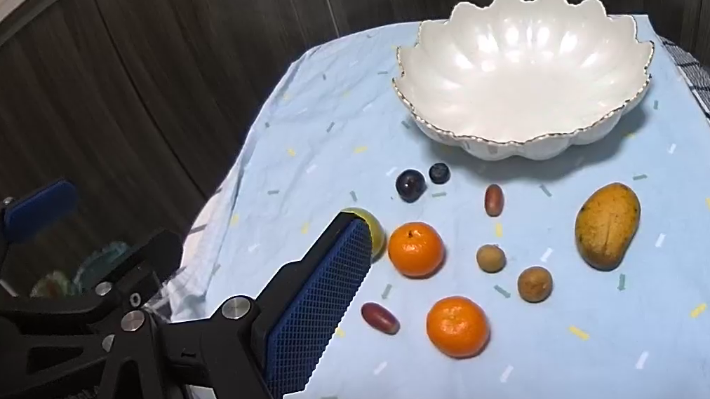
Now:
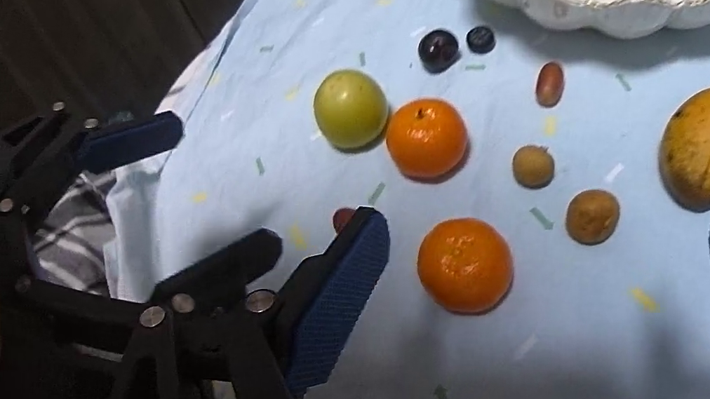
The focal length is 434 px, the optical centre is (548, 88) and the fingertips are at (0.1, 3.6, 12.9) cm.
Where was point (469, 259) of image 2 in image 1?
[460, 320]
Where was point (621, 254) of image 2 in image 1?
[559, 306]
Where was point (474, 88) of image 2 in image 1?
[442, 210]
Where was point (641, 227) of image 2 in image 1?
[570, 286]
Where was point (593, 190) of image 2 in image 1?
[533, 267]
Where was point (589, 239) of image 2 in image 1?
[535, 299]
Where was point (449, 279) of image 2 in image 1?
[449, 335]
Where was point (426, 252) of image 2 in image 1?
[431, 322]
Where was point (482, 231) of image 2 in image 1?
[465, 303]
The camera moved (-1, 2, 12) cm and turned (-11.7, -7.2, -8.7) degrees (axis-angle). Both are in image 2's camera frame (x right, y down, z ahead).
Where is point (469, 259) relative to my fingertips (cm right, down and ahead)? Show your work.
In image 1: (460, 320)
Lens distortion: too large to triangulate
Depth ≈ 17.6 cm
Right of the camera ≈ -3.5 cm
Down from the camera ≈ 7.4 cm
Offset = (right, down, depth) − fingertips = (-3.5, 7.4, 17.6) − (0.1, 3.6, 12.9) = (-3.6, 3.8, 4.7) cm
Is that point where the fingertips would close? no
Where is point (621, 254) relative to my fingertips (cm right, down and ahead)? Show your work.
In image 1: (559, 306)
Lens distortion: too large to triangulate
Depth ≈ 20.8 cm
Right of the camera ≈ 3.7 cm
Down from the camera ≈ 8.5 cm
Offset = (right, down, depth) − fingertips = (3.7, 8.5, 20.8) − (0.1, 3.6, 12.9) = (3.6, 4.9, 7.9) cm
Is that point where the fingertips would close? no
